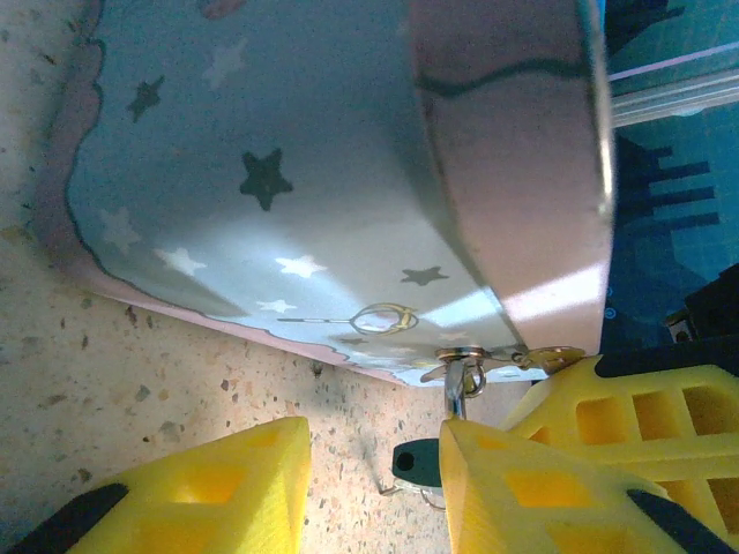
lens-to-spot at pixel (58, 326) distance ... 0.071 m
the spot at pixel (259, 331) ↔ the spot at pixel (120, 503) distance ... 0.041 m
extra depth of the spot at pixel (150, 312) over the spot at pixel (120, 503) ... 0.026 m
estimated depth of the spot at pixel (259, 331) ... 0.095 m
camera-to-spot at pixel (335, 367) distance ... 0.148 m
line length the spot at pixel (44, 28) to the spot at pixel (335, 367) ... 0.112 m
